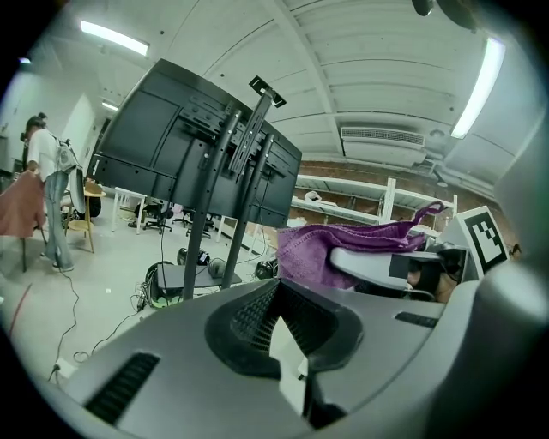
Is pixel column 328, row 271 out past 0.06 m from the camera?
Yes.
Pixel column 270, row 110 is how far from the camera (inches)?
The camera is 76.0 in from pixel column 270, row 110.
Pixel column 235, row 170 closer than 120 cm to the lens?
Yes.
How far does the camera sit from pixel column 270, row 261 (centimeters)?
Approximately 190.5 cm.
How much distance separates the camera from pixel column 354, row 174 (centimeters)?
Looks like 223.9 cm.
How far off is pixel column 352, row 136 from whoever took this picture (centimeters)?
I'd estimate 167.2 cm.
